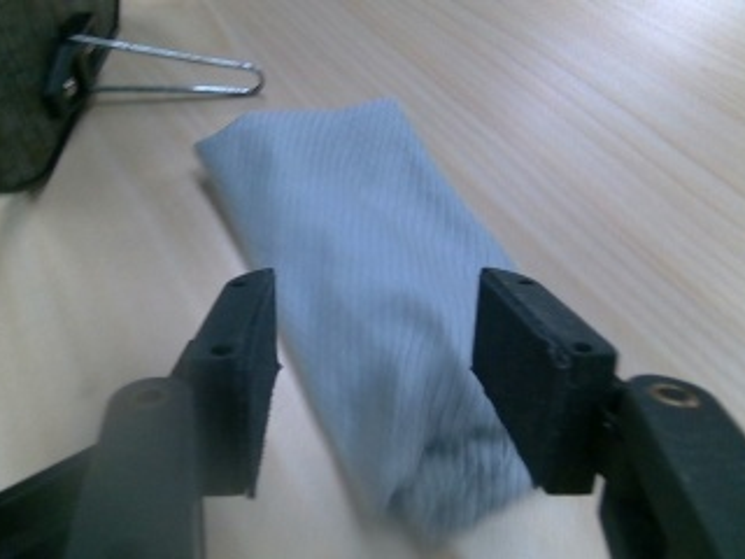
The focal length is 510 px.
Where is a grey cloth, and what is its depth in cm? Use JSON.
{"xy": [345, 210], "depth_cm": 16.9}
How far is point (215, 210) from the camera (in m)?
0.177
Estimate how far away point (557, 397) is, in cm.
7.2
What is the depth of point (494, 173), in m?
0.188
